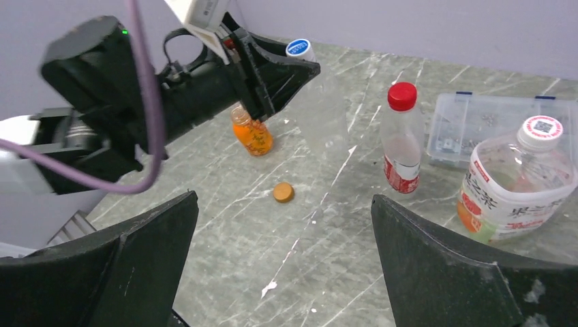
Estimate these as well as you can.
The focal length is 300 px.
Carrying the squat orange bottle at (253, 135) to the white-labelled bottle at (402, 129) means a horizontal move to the right in the frame.
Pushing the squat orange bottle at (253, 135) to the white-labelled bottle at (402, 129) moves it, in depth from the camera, closer
